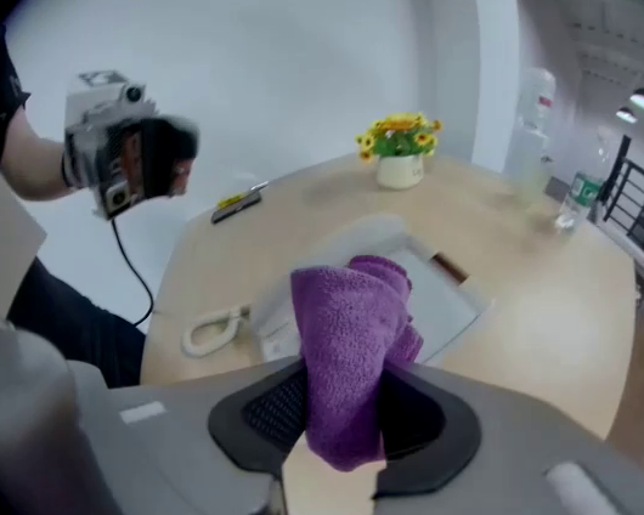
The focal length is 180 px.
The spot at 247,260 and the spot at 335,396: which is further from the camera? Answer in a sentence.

Given the spot at 247,260 and the spot at 335,396, the farther one from the lens is the spot at 247,260.

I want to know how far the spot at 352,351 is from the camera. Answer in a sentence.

In camera coordinates, the spot at 352,351 has a depth of 7.8 centimeters.

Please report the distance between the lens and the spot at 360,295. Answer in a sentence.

As far as I can tell, the spot at 360,295 is 9.1 centimeters from the camera.

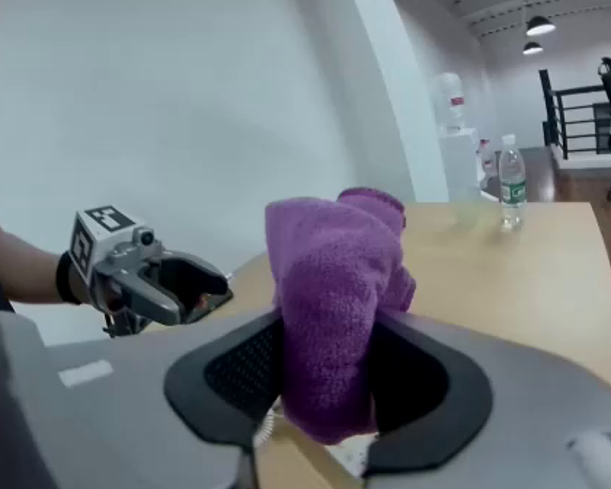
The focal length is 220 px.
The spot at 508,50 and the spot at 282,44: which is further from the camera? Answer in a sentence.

Given the spot at 508,50 and the spot at 282,44, the farther one from the lens is the spot at 508,50.

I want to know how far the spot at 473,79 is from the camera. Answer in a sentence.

In camera coordinates, the spot at 473,79 has a depth of 263.4 centimeters.

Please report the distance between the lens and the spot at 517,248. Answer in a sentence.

As far as I can tell, the spot at 517,248 is 36.2 centimeters from the camera.

